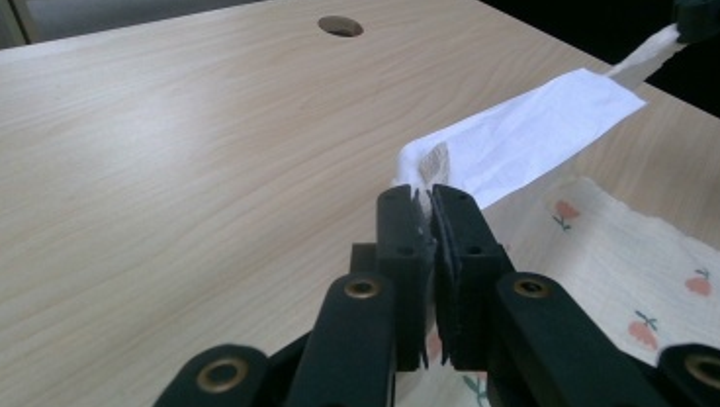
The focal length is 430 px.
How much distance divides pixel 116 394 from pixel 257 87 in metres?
0.244

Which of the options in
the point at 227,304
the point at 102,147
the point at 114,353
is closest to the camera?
the point at 114,353

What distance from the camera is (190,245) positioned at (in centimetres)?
23.9

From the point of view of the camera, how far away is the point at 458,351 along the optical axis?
78 mm

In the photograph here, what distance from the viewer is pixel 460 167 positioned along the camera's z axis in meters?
0.134

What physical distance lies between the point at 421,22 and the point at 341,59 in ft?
0.496

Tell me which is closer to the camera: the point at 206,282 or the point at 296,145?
the point at 206,282

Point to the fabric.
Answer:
[513,139]

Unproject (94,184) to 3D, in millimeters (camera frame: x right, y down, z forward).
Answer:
(-156, -11, 257)

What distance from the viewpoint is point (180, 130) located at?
0.302 meters

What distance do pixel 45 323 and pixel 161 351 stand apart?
53 millimetres

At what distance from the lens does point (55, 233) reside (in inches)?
9.10

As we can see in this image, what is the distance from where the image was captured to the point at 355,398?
2.00 inches

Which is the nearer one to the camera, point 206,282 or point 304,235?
point 206,282

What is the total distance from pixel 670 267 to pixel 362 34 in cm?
35.2

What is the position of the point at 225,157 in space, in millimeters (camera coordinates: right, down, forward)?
(-90, -31, 290)

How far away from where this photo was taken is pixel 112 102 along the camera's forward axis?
30.9cm

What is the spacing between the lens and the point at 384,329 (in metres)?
0.062
